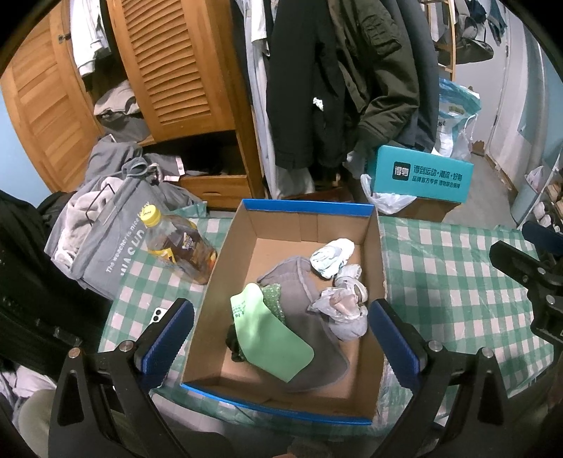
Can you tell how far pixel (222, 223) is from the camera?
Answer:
Looks like 482 mm.
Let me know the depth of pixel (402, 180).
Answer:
515 mm from the camera.
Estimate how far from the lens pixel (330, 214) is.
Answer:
Pixel (330, 214) sits about 348 mm away.
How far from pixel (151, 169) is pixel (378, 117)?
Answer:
About 872 mm.
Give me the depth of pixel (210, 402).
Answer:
Depth: 258 mm.
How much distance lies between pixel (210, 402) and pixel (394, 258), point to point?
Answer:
414 mm
